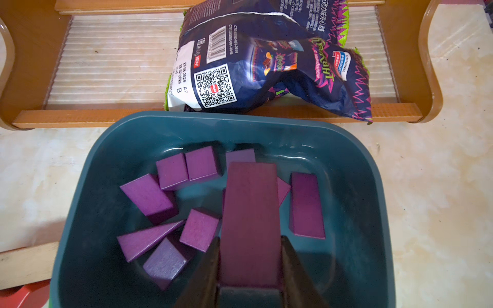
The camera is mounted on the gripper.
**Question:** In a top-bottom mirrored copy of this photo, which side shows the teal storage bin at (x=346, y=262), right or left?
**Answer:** Right

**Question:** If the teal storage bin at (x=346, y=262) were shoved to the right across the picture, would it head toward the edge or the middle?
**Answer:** The edge

